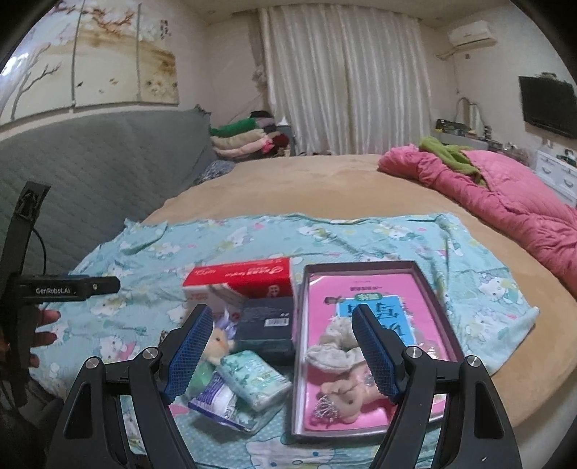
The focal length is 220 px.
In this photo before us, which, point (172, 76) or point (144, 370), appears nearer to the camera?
point (144, 370)

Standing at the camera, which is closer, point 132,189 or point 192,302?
point 192,302

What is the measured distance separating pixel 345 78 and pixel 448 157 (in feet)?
7.08

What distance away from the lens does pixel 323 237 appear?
1.910 ft

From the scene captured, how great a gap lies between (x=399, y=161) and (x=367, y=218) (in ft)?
2.00

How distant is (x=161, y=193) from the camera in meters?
1.07

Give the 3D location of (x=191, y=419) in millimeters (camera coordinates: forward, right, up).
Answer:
(188, -122, -230)

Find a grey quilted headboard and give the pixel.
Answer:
(89,162)

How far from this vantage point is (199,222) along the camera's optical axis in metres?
0.74

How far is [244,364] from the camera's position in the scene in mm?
220

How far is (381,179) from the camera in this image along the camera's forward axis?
1017mm

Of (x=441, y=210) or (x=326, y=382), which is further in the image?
(x=441, y=210)

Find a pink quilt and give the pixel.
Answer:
[506, 195]

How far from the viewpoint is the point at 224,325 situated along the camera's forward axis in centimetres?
30.0

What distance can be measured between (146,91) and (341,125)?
226.2 centimetres

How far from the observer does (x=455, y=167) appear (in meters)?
0.79

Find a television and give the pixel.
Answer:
(549, 106)

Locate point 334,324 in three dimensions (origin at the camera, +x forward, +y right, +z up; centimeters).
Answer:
(28.8, 6.5, -12.4)

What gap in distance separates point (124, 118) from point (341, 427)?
1.40m

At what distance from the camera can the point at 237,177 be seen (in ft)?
4.32

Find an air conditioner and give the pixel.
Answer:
(469,34)

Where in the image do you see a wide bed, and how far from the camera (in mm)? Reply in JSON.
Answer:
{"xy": [324, 188], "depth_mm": 949}
